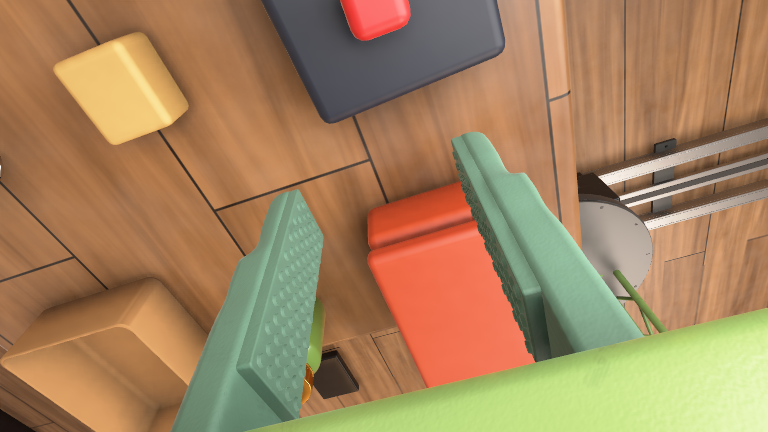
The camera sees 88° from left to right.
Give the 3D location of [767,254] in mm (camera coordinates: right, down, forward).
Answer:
(1390, 140, 1448)

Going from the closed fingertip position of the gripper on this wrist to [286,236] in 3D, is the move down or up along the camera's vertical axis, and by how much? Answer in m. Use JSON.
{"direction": "down", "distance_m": 0.020}

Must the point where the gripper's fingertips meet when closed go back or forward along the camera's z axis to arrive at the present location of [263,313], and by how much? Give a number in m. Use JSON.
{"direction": "back", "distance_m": 0.056}

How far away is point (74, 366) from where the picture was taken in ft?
1.312

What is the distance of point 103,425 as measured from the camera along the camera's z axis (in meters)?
0.411

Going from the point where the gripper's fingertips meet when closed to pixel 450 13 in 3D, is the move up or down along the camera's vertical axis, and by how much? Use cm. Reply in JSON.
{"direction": "up", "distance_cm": 9.6}

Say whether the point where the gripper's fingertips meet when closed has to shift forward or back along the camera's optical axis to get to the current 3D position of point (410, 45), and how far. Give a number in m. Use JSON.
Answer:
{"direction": "forward", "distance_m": 0.079}

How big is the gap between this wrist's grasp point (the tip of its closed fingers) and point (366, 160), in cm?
17.5

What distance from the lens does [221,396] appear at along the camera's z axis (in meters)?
0.073

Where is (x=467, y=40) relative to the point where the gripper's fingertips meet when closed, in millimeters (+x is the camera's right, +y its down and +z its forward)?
(48, -85, 79)

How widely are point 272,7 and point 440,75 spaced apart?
99 mm

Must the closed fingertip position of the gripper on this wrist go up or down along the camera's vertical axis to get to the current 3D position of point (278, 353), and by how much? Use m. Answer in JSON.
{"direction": "down", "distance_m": 0.045}

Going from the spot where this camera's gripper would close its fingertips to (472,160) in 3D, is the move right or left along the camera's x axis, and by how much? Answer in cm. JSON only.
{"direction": "right", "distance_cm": 2.6}

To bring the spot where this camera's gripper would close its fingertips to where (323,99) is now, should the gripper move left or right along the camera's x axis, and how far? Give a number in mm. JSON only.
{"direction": "left", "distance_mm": 35}

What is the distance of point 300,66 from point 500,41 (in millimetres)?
115

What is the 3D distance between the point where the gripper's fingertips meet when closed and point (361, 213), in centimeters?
20.0

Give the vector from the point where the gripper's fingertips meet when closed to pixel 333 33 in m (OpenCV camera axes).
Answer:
(-0.027, -0.086, 0.074)

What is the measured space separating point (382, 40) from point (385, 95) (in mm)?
31

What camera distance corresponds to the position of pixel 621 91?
1.092 metres

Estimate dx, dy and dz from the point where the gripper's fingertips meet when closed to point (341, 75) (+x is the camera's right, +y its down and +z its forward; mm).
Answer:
(-24, -68, 86)
